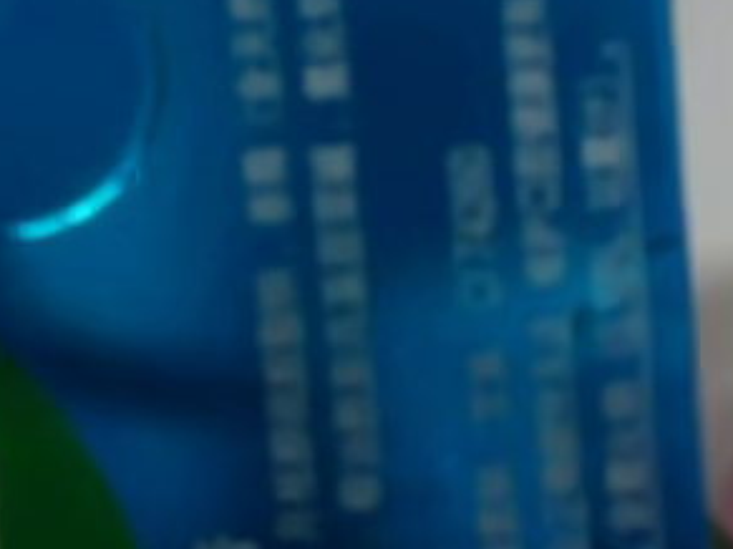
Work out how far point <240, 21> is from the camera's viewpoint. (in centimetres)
Roughly 8.2 cm.

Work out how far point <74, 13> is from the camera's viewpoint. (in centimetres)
Roughly 8.2 cm.

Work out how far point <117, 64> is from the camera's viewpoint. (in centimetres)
Roughly 8.2 cm.

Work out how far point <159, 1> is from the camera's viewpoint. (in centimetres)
Roughly 8.2 cm.

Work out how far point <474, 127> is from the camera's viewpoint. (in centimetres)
Roughly 8.3 cm.

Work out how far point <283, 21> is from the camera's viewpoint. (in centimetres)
Roughly 8.2 cm.

